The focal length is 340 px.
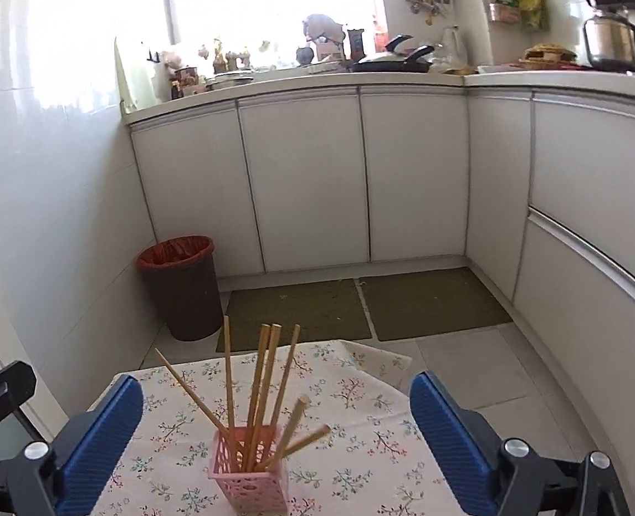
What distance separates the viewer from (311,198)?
118.4 cm

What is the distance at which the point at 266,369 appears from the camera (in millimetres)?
346

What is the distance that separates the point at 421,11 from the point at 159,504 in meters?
2.026

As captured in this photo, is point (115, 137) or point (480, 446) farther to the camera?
point (115, 137)

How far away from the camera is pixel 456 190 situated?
1.198 metres

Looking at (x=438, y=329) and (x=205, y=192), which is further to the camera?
(x=205, y=192)

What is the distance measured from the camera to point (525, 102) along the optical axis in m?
0.734

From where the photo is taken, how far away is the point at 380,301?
1211 mm

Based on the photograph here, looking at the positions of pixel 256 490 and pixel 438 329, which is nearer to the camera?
pixel 256 490

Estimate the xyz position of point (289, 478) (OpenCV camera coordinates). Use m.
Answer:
(-0.029, 0.284, 0.376)

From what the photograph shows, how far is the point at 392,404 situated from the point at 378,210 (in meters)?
0.843

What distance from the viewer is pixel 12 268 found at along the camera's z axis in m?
0.480

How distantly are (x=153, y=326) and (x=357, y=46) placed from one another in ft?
4.988

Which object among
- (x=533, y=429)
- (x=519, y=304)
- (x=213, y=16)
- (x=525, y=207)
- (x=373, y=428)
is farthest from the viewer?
(x=213, y=16)

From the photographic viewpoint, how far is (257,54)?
147.9cm

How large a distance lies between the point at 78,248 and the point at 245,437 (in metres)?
0.694

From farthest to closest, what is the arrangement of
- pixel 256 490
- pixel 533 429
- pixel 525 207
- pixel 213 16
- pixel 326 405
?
pixel 213 16 > pixel 525 207 > pixel 533 429 > pixel 326 405 > pixel 256 490

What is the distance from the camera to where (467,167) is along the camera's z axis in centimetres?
115.8

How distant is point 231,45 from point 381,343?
1.537 m

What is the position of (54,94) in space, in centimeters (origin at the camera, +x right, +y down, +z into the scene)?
(-64.4, -44.0, 60.2)

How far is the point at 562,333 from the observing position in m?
0.701

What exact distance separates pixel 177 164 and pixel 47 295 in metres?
0.664

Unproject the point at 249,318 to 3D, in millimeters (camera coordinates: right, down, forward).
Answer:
(-239, 213, 1180)
